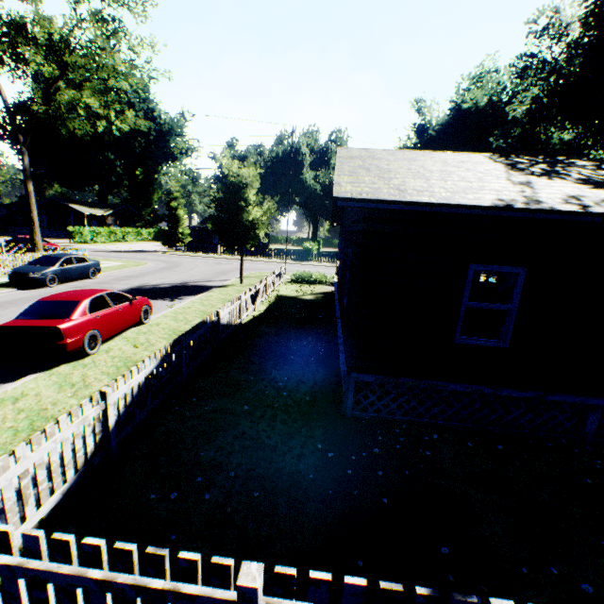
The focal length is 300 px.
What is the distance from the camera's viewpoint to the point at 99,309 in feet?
29.7

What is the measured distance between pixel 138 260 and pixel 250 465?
101ft

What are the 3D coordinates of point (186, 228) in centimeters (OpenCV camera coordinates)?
(-1578, -998, 4122)

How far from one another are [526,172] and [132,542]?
10.0 metres

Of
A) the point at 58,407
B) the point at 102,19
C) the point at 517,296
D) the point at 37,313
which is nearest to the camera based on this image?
the point at 517,296

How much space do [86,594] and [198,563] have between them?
7.45 ft

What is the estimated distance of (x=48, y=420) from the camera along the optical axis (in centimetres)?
578

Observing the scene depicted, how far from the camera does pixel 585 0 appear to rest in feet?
64.6

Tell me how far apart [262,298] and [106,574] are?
47.1 feet

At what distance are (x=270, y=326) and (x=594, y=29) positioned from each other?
26085 millimetres

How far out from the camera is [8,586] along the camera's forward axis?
2.40 m

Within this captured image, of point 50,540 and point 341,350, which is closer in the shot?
point 50,540

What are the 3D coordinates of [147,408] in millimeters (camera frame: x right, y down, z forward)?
(-3090, 2126, 6047)

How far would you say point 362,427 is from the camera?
21.0 feet

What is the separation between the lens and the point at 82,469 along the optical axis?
4.48 meters

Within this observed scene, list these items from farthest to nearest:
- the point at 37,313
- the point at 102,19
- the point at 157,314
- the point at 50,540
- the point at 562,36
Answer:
the point at 562,36
the point at 102,19
the point at 157,314
the point at 37,313
the point at 50,540

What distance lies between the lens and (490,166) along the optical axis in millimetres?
7594

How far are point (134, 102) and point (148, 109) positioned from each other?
3805 millimetres

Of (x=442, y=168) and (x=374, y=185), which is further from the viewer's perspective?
(x=442, y=168)

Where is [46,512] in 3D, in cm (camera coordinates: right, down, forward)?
(-330, 272, 390)

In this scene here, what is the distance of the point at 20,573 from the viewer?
7.47 ft

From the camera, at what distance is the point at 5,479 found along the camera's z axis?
3330mm

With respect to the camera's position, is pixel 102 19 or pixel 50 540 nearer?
pixel 50 540
